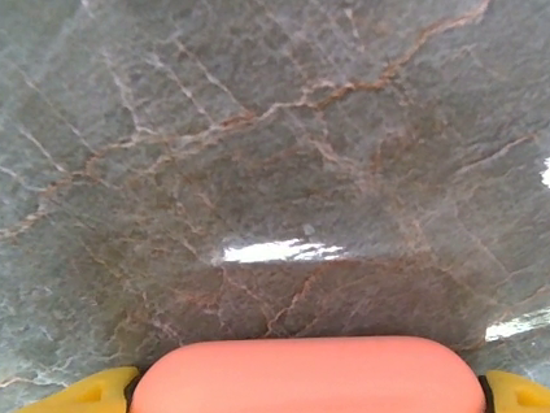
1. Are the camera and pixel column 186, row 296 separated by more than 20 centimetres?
nope
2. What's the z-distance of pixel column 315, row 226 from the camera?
7.9 centimetres
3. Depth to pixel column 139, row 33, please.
6.6 centimetres
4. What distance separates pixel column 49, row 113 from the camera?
7.2 centimetres
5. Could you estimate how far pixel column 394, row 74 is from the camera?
6.7 centimetres
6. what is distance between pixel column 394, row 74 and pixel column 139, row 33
3.3 centimetres
